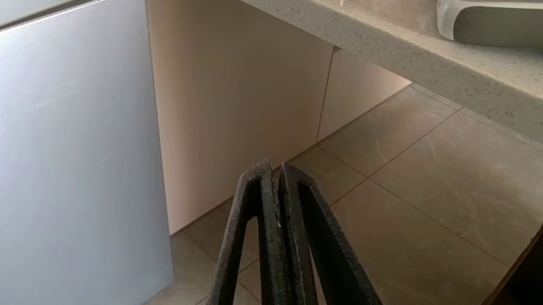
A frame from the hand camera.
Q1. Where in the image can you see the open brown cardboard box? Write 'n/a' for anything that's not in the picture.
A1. n/a

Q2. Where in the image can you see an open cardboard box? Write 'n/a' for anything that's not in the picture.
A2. n/a

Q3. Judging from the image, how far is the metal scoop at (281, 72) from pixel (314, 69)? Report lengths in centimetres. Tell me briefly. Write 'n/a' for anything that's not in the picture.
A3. n/a

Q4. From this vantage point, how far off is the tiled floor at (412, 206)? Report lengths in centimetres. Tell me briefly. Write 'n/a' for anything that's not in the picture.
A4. It's roughly 150 centimetres from the lens.

